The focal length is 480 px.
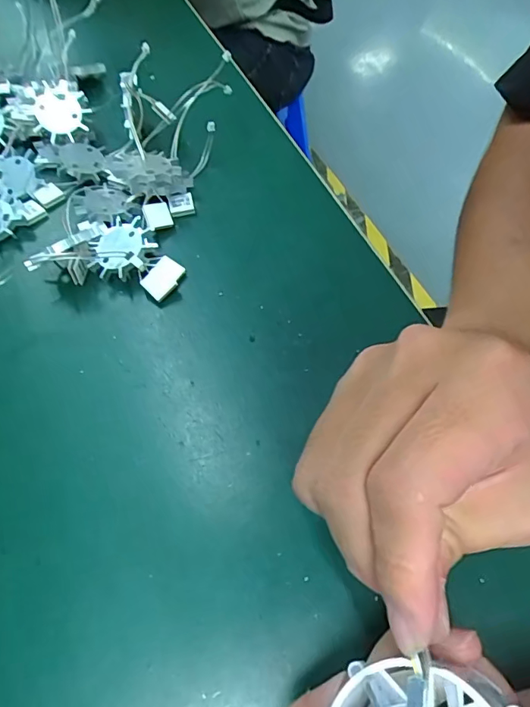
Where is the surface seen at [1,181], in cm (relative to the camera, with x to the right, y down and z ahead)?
(-17.3, -11.3, 31.9)

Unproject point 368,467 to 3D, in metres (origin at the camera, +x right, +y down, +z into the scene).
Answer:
(0.028, 0.031, 0.132)

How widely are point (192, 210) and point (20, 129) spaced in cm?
14.1

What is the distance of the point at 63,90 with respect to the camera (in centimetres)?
32.5

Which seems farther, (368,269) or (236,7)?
(236,7)

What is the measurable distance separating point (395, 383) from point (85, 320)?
196 millimetres

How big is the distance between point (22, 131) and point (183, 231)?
145 millimetres

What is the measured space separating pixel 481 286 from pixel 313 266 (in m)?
0.10

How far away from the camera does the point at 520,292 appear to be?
22.3 centimetres

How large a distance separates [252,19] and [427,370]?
0.76 metres

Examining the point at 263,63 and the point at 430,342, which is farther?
the point at 263,63

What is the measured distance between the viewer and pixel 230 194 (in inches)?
12.89

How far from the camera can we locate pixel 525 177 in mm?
267

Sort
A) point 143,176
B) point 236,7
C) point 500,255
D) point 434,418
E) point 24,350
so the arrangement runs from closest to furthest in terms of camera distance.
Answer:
point 434,418
point 500,255
point 24,350
point 143,176
point 236,7

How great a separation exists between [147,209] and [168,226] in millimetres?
16

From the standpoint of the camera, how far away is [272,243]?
0.31 metres

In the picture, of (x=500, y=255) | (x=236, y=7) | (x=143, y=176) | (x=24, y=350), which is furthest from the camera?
(x=236, y=7)

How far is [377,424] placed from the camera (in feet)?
0.45

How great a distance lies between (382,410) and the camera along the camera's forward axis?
13.7cm

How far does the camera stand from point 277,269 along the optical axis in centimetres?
29.5

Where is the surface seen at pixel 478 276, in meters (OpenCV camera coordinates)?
(0.107, -0.039, 0.243)

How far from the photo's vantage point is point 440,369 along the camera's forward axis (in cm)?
13.7

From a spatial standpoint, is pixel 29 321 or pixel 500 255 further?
pixel 29 321
